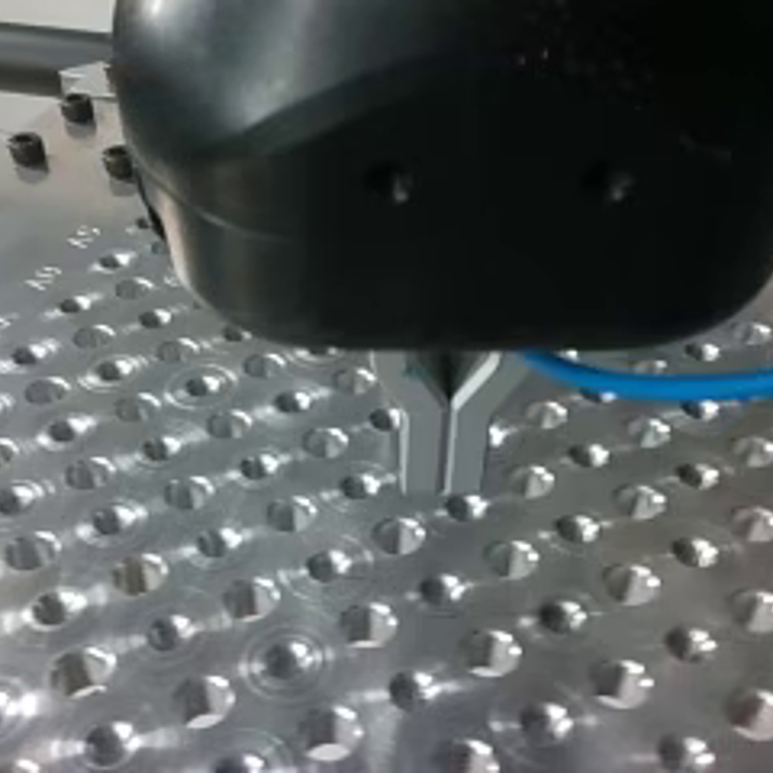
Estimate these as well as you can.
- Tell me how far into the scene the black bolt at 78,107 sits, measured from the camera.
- It's about 30 centimeters away.
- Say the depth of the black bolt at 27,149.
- About 28 centimeters.
